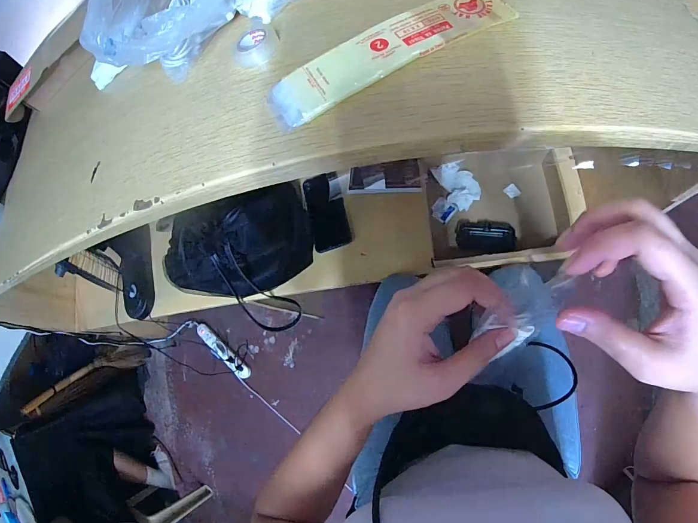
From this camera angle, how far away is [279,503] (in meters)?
0.29

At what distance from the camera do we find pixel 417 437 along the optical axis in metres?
0.38

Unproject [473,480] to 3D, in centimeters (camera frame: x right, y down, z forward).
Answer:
(10.7, 20.5, 28.3)

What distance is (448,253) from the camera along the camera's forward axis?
69.5 cm

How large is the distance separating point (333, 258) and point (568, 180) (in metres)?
0.52

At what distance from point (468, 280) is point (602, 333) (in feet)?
0.32

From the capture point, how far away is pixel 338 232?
0.75m

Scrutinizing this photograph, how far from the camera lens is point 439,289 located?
0.23 m

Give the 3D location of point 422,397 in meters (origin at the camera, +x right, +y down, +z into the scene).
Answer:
(0.046, 0.089, 0.226)

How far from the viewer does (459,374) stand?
225mm

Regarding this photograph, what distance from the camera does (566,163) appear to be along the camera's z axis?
0.67 meters

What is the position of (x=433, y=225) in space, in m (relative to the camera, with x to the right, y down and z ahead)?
(0.165, -0.072, 0.706)

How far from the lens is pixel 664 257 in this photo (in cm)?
12.3

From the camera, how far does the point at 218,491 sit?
1.24 metres

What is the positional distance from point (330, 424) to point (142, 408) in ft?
5.28
